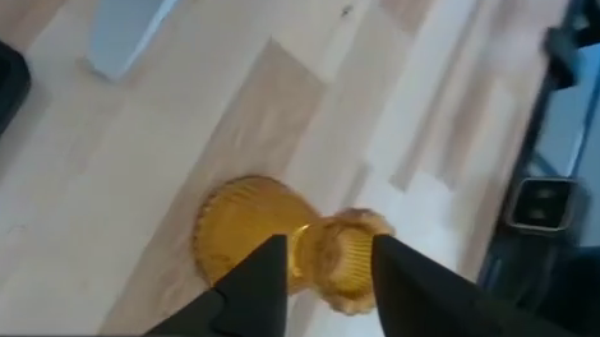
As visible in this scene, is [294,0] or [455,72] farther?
[455,72]

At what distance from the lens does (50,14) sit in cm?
18.6

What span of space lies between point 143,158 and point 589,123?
3.060m

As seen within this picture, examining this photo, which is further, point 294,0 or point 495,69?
point 495,69

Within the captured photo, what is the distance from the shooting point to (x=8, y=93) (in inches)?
6.32

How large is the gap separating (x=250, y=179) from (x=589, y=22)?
0.725m

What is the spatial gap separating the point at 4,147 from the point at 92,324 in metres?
0.087

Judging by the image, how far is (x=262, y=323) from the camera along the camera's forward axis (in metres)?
0.066

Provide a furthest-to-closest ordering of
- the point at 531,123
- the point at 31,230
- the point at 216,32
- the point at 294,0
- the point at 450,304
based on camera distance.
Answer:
1. the point at 531,123
2. the point at 294,0
3. the point at 216,32
4. the point at 31,230
5. the point at 450,304

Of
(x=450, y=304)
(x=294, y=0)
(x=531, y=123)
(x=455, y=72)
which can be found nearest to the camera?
(x=450, y=304)

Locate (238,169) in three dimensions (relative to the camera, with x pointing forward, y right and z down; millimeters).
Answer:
(229, -34, 1)

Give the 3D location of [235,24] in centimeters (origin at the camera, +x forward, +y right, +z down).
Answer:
(23.4, -3.6, -8.0)

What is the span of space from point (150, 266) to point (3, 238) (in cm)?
6.2

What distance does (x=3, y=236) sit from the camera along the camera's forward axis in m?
0.169

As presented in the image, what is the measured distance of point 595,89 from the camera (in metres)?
2.659

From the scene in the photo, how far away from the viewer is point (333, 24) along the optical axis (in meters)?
0.272

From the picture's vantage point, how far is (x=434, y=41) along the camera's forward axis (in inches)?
12.75

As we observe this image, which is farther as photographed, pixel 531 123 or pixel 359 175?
pixel 531 123

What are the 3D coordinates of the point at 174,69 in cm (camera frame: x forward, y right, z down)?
(21.4, -6.5, -5.1)

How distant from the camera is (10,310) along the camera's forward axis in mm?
169

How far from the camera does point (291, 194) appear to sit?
241mm

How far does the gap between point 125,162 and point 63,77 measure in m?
0.047

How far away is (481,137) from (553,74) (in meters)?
0.139
